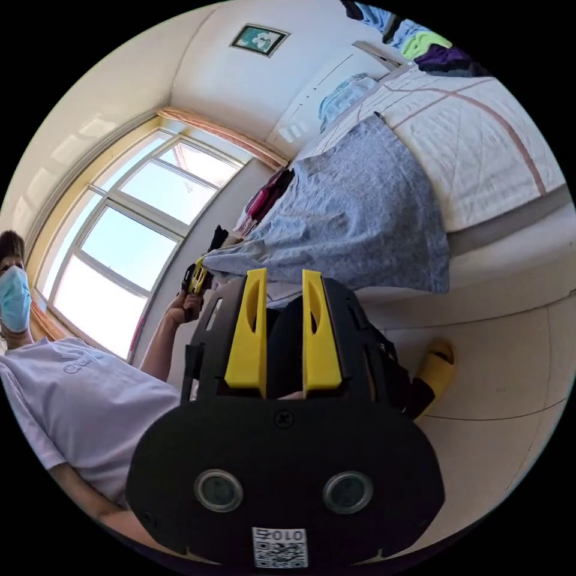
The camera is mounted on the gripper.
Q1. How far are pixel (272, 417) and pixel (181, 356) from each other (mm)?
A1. ~1548 mm

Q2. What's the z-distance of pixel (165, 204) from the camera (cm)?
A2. ~138.2 cm

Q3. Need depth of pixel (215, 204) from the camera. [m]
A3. ~1.513 m

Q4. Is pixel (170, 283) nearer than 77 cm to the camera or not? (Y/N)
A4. N

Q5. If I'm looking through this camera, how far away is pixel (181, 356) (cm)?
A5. ~120.0 cm

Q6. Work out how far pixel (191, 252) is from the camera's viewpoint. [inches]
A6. ~52.9 in

